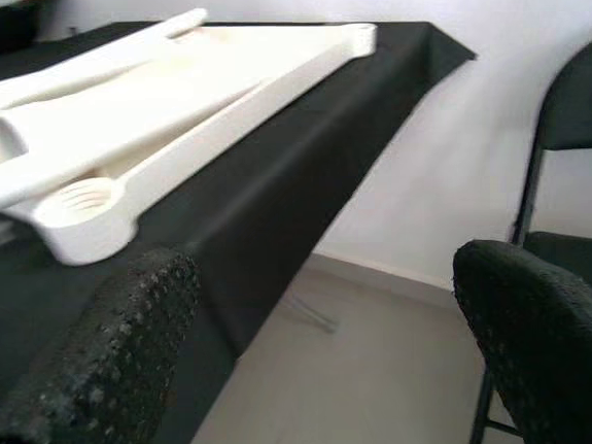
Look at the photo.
the surface at x=235, y=83 vs the round threaded socket seen at x=78, y=201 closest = round threaded socket seen at x=78, y=201
Distance (the round threaded socket seen at x=78, y=201, the surface at x=65, y=268) (millimetres) = 44
the surface at x=103, y=57 observed depth (millimetres) = 527
direct distance the surface at x=103, y=57–the surface at x=507, y=309 (millimetres) = 574
farther from camera (the surface at x=65, y=268 vs the surface at x=579, y=416) = surface at x=65, y=268
larger camera distance the surface at x=507, y=309 or the surface at x=270, y=222 = surface at x=270, y=222
distance from the surface at x=270, y=222 to the surface at x=202, y=197 (millimetres) = 59
